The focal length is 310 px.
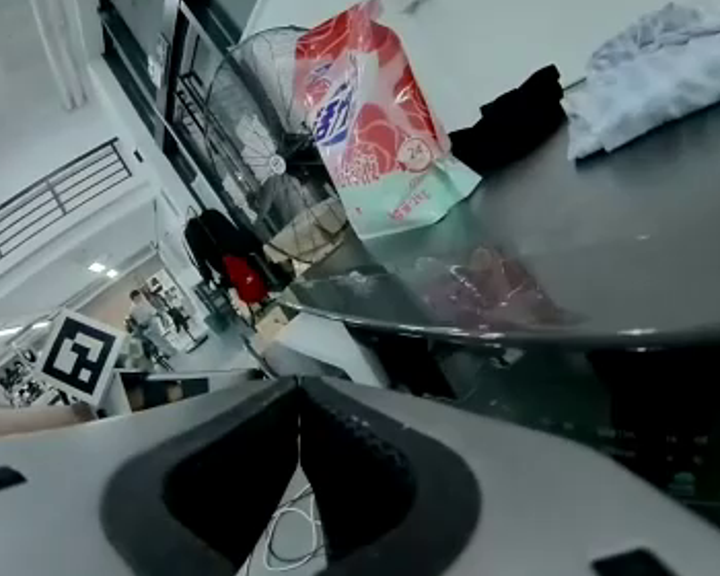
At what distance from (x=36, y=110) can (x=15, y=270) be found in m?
2.881

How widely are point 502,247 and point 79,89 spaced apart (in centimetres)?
653.7

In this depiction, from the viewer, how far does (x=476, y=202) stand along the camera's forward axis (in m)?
0.268

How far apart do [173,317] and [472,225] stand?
16.870 ft

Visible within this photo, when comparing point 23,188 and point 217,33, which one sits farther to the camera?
point 23,188

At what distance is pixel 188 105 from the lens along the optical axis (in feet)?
7.678

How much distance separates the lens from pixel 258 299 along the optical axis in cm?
315.6

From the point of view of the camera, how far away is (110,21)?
7.304 feet

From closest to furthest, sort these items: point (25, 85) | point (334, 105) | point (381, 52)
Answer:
point (381, 52) → point (334, 105) → point (25, 85)

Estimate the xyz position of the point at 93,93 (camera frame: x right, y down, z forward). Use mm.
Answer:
(-4501, -3242, 3407)

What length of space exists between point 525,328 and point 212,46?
243.1 cm

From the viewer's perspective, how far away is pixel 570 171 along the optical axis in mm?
196

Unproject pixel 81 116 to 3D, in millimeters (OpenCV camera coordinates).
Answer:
(-4803, -2883, 3498)

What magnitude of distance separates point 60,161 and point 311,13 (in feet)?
18.104

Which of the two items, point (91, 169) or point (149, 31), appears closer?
point (149, 31)

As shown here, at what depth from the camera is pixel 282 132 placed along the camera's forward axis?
34.02 inches

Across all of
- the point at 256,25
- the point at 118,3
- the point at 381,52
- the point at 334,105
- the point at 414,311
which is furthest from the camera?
the point at 118,3

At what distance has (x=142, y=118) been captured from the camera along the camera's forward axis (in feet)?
10.920

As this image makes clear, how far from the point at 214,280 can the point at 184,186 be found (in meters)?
1.591

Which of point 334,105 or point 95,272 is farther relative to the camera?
point 95,272

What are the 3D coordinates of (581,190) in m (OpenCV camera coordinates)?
(0.138, -0.054, 0.170)

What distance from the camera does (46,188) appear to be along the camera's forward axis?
325.9cm

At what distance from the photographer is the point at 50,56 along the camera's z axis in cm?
226.4
